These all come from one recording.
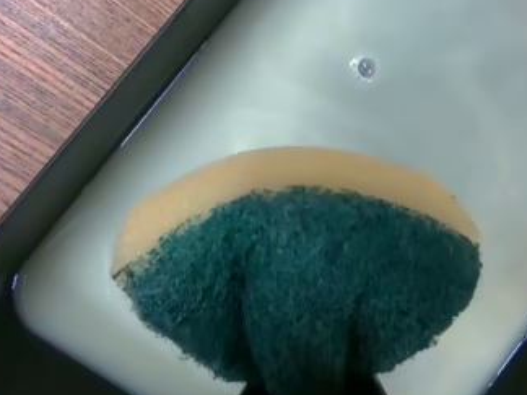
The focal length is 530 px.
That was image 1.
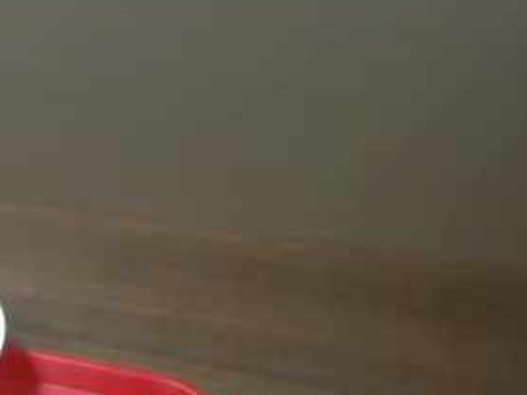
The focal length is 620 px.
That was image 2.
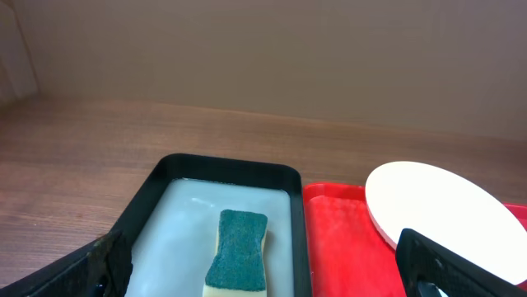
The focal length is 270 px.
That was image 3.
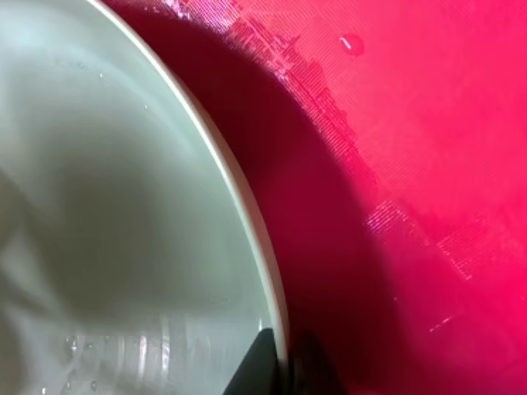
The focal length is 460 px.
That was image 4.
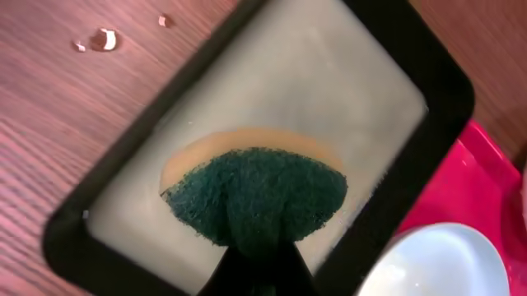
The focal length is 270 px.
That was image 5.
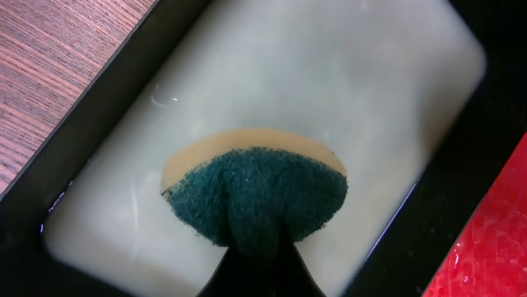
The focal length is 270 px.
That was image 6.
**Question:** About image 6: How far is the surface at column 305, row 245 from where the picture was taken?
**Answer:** The distance between the lens and the surface at column 305, row 245 is 16.6 cm.

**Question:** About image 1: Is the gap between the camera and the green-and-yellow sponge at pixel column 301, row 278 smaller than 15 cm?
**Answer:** Yes.

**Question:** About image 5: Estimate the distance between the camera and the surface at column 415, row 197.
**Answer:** The distance between the lens and the surface at column 415, row 197 is 20.2 cm.

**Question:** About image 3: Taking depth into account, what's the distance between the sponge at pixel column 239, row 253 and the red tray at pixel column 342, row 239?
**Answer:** The distance of the sponge at pixel column 239, row 253 from the red tray at pixel column 342, row 239 is about 13.3 cm.

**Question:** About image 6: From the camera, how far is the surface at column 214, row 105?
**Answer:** The surface at column 214, row 105 is at a depth of 14.1 cm.

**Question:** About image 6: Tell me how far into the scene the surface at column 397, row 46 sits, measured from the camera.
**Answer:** Measured from the camera, the surface at column 397, row 46 is 16.8 cm away.

